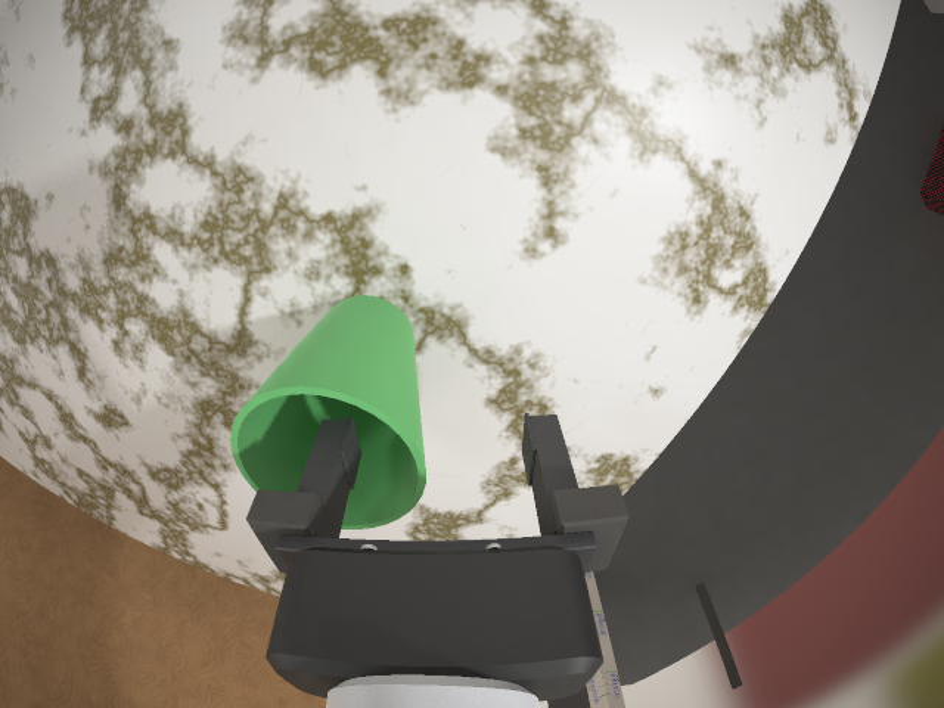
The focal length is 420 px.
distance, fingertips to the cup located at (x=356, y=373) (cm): 4
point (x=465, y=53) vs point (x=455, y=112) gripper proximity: point (x=455, y=112)
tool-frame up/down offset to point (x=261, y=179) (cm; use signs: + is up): 10
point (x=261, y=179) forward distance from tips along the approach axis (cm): 8
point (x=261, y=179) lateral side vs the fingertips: left
